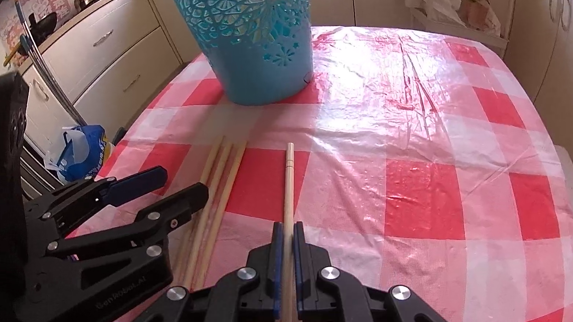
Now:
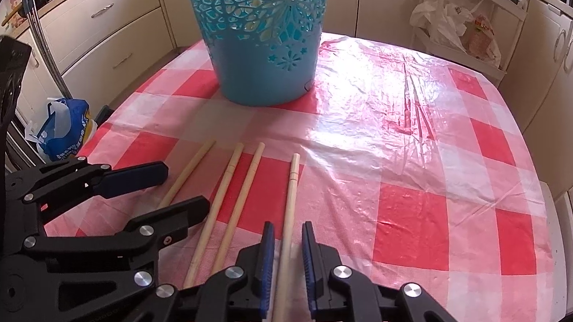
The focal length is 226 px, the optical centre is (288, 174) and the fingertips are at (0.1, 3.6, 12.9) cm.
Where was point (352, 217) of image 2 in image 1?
[360, 195]
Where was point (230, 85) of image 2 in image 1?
[233, 88]
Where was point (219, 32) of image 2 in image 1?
[213, 40]
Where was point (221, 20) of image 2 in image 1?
[212, 29]
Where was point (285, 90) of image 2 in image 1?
[285, 85]
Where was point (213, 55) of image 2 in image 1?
[213, 63]
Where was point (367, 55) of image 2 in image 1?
[363, 41]
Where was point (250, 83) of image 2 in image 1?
[251, 84]
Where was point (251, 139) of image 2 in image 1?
[259, 135]
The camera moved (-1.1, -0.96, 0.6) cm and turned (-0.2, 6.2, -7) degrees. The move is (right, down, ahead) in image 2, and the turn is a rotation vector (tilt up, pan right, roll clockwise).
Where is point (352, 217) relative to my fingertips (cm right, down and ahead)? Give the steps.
Match in image 1: (360, 195)
Lens distortion: small
Corrected for the turn = (360, 195) rotated by (0.2, -6.2, 7) degrees = (331, 201)
Parallax in x = 331 - 352 = -21 px
Pixels from centre = 331 - 288 = 43 px
Depth = (focal length * move right - pixels from centre * move ahead) / parallax = (226 * (-1.1) - 43 * 0.6) / (-21) = (-248.6 - 25.8) / (-21) = -274.4 / (-21) = 13.1 cm
Right of the camera = (x - centre x) * depth / focal length = (352 - 288) * 13.1 / 226 = 3.7 cm
Down from the camera = (y - centre y) * depth / focal length = (217 - 174) * 13.1 / 226 = 2.5 cm
From the fingertips = (right, down, depth) - fingertips = (3.7, 2.5, 13.1) - (0.1, 3.6, 12.9) = (3.6, -1.1, 0.2) cm
Between the fingers? maybe
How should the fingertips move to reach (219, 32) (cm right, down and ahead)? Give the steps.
Match in image 1: (213, 40)
Lens distortion: too large to triangulate
Depth: about 13.6 cm
Right of the camera: about -5.1 cm
Down from the camera: about -10.4 cm
From the fingertips = (right, down, depth) - fingertips = (-5.1, -10.4, 13.6) - (0.1, 3.6, 12.9) = (-5.2, -14.0, 0.7) cm
Between the fingers? no
